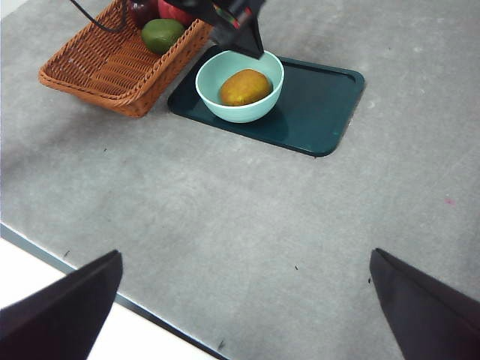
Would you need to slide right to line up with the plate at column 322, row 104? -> Yes
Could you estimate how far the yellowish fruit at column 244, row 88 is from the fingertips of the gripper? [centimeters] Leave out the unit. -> 36.9
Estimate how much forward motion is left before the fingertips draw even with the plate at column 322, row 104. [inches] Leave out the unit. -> 15.1
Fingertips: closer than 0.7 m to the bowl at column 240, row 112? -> Yes
